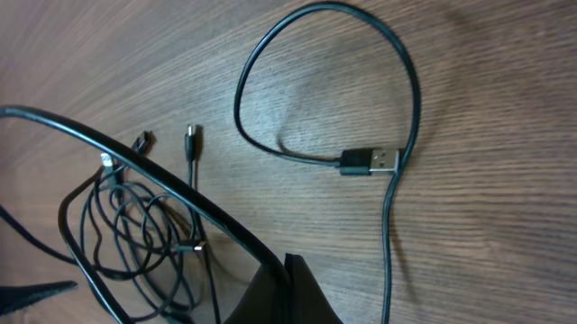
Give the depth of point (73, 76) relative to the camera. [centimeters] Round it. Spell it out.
thirty-four centimetres
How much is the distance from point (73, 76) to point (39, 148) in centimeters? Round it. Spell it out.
eighteen centimetres
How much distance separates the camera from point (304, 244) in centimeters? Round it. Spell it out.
nineteen centimetres
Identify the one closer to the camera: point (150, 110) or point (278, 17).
point (278, 17)
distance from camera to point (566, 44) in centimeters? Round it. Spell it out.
eleven centimetres
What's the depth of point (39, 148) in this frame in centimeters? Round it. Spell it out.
forty-five centimetres
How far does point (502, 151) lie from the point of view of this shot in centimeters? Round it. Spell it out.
twelve centimetres
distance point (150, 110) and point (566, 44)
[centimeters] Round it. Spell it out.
twenty-seven centimetres
